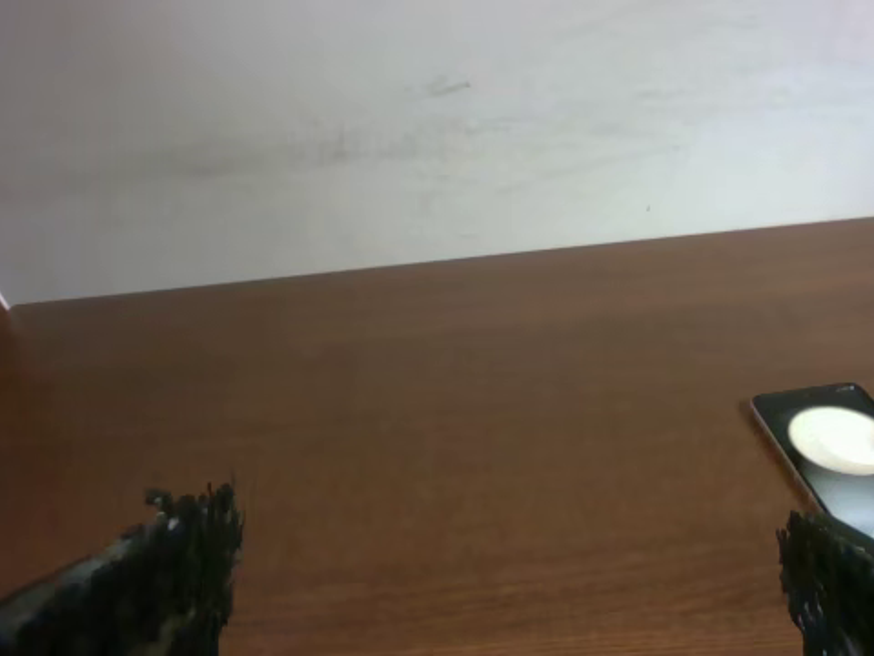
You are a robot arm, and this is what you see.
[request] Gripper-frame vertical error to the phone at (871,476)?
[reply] down: 5.3in
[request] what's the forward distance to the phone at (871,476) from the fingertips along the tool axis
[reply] about 6.9in
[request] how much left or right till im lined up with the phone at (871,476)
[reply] right: 7.3in
